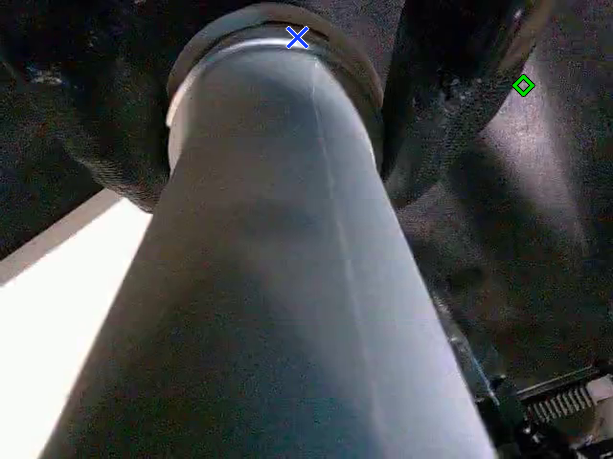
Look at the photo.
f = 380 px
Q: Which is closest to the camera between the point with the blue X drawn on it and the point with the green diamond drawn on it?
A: the point with the blue X drawn on it
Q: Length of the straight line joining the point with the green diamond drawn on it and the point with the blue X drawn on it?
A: 10.4 cm
